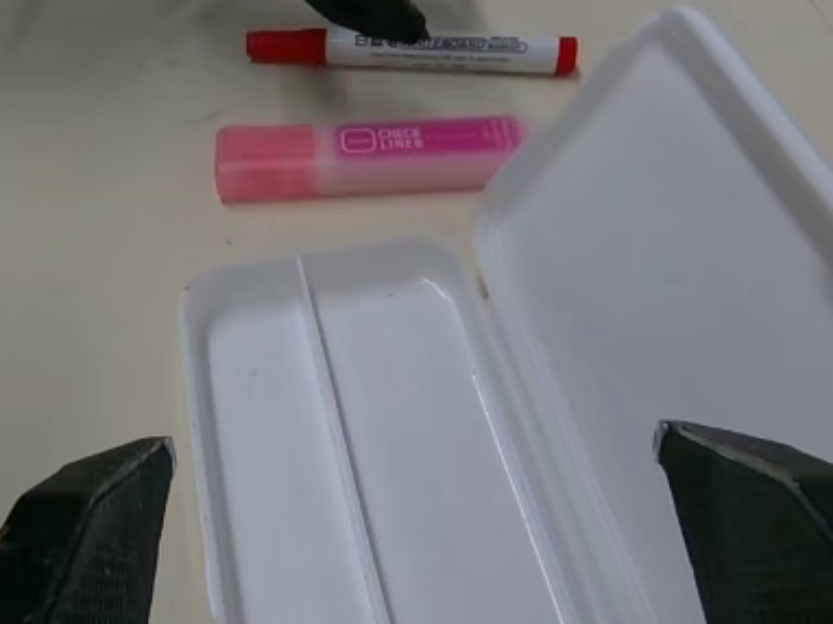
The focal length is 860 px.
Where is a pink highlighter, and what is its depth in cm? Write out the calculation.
Pixel: (267, 162)
Endpoints: (370, 123), (373, 193)
Apparent span = sqrt((373 - 370)^2 + (193 - 123)^2) = 70 px
Actual span ≈ 2.5 cm
Depth = focal length * actual span / apparent span = 860 * 2.5 / 70 = 30.7 cm
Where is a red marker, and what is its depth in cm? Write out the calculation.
Pixel: (315, 46)
Endpoints: (247, 46), (578, 56)
Apparent span = sqrt((578 - 247)^2 + (56 - 46)^2) = 331 px
Actual span ≈ 12.8 cm
Depth = focal length * actual span / apparent span = 860 * 12.8 / 331 = 33.3 cm
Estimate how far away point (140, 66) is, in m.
0.336
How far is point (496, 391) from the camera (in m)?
0.245
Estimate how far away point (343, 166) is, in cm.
28.9
